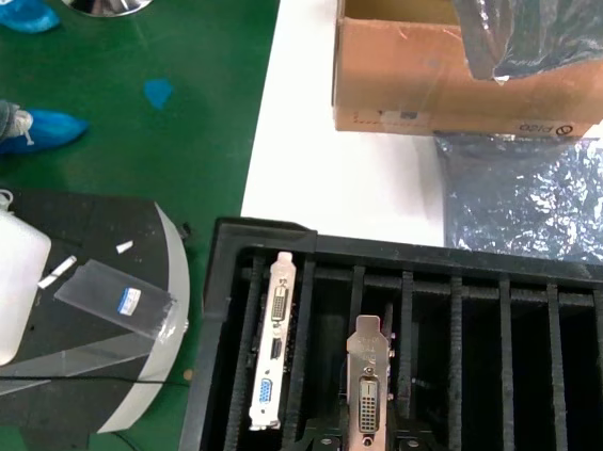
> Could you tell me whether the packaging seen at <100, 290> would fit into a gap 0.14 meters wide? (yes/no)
Yes
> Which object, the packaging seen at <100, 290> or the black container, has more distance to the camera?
packaging
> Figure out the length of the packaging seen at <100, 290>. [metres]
0.242
